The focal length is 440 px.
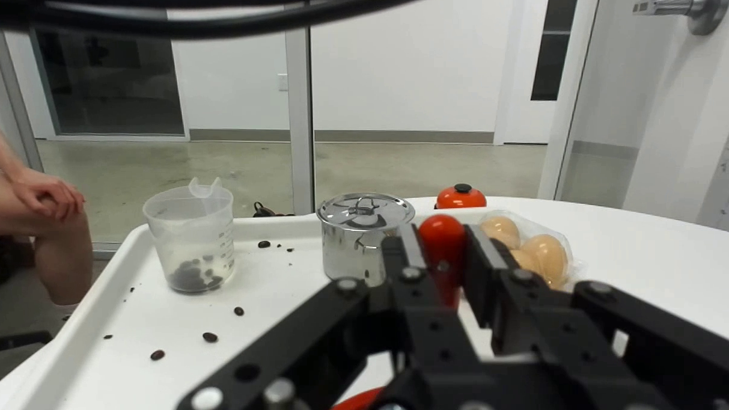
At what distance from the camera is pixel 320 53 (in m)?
3.067

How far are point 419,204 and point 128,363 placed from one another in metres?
0.404

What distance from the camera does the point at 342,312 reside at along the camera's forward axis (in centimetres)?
11.0

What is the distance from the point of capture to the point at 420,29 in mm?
3039

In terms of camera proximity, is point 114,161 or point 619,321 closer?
point 619,321

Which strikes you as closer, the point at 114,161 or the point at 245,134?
the point at 114,161

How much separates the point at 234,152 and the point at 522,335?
3.119m

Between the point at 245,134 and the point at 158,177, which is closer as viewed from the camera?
the point at 158,177

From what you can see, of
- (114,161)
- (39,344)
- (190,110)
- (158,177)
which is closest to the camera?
(39,344)

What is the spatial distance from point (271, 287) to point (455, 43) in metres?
3.016

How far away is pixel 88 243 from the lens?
1.101 m

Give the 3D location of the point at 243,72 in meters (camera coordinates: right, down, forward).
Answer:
(-0.842, -0.918, 3.040)

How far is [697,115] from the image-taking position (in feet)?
2.239

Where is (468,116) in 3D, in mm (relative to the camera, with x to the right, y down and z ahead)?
(780, -667, 3333)

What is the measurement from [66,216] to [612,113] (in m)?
1.308

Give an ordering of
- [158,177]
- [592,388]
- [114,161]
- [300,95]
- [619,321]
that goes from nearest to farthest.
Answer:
[592,388], [619,321], [300,95], [158,177], [114,161]

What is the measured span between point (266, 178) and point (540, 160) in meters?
1.908

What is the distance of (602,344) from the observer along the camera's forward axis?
3.73 inches

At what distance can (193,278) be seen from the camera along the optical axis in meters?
0.410

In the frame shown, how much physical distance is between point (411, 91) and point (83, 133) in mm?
2401

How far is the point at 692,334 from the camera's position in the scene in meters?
0.106

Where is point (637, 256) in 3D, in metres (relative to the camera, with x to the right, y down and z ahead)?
(0.304, 0.057, 0.498)

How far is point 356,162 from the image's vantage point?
3001 millimetres
